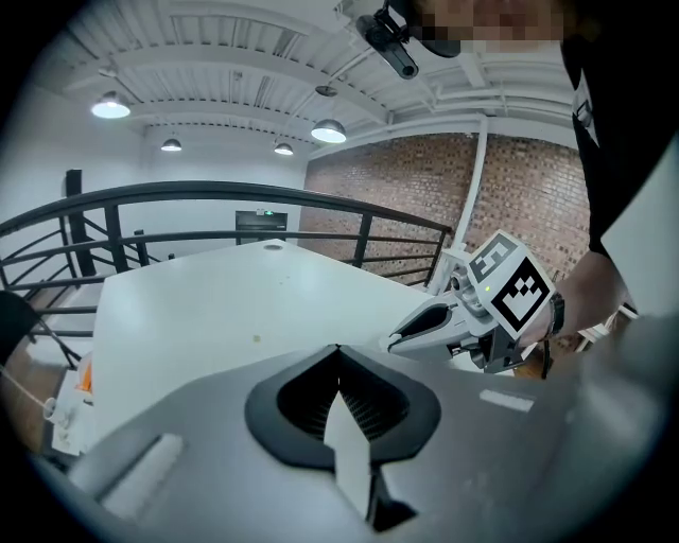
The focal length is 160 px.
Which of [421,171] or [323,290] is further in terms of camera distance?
[421,171]

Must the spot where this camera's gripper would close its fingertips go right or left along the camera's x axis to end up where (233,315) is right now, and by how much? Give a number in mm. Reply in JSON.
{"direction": "left", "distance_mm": 177}

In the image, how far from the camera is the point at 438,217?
6.544 ft

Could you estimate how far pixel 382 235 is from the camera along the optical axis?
9.423 feet

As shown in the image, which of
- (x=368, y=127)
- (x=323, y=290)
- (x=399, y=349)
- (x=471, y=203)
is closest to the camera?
(x=399, y=349)

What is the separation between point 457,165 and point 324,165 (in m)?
3.753

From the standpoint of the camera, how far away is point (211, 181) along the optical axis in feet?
1.656

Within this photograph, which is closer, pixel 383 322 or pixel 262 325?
pixel 262 325

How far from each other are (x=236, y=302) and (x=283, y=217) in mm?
5934

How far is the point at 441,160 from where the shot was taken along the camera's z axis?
1777mm

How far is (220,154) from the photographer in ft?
11.034

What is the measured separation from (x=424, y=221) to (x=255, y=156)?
525.6cm

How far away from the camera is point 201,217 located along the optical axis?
150.70 inches

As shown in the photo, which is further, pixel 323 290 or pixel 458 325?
pixel 323 290

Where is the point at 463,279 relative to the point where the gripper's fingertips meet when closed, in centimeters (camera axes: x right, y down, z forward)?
(12.9, -4.6, 4.5)

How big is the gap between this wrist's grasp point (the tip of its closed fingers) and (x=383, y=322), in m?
0.190

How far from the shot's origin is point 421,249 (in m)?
2.303

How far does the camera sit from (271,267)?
1.313 ft

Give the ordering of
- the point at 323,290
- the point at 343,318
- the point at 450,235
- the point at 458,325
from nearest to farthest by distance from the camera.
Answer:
the point at 458,325
the point at 343,318
the point at 323,290
the point at 450,235

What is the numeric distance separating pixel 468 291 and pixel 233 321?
0.312m

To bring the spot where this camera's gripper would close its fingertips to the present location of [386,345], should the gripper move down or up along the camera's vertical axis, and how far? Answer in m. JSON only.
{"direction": "down", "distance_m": 0.038}

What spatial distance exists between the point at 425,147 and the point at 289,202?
8.170ft

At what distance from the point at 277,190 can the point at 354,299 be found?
2.048 ft

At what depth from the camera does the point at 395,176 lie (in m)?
2.469

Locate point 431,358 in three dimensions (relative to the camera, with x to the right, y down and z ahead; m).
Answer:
(0.102, 0.098, 0.155)

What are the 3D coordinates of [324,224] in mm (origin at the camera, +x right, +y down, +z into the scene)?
(-479, -1411, 4575)

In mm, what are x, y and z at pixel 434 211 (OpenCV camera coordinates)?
(1337, -871, 2030)
